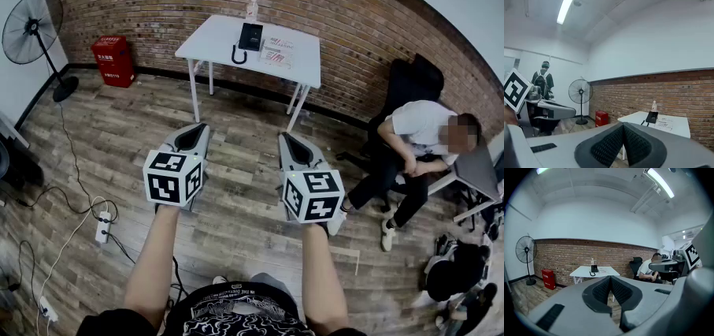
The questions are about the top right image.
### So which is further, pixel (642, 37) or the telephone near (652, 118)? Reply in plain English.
As for pixel (642, 37) and the telephone near (652, 118), the farther away is pixel (642, 37).

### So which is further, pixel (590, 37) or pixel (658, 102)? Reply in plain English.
As for pixel (590, 37) and pixel (658, 102), the farther away is pixel (590, 37).

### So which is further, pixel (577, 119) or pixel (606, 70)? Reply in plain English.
As for pixel (577, 119) and pixel (606, 70), the farther away is pixel (577, 119).

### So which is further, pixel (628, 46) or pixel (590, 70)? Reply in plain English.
As for pixel (628, 46) and pixel (590, 70), the farther away is pixel (590, 70).

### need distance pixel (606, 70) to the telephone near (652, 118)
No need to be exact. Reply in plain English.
The actual distance between pixel (606, 70) and the telephone near (652, 118) is close to 1.6 m.

